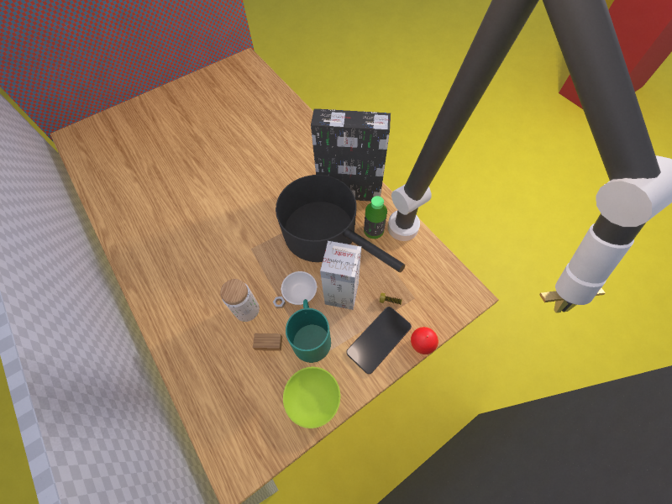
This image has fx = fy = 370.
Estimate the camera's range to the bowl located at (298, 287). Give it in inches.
It's about 36 in away.
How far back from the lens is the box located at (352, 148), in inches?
I'd estimate 34 in.
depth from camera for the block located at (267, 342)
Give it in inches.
Around 33 in.
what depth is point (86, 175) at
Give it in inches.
It's roughly 44 in from the lens.
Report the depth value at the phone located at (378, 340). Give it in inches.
Around 34 in.
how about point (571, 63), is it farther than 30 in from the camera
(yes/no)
no
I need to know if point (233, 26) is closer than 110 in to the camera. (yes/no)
yes
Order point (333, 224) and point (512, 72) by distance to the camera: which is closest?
Point (333, 224).
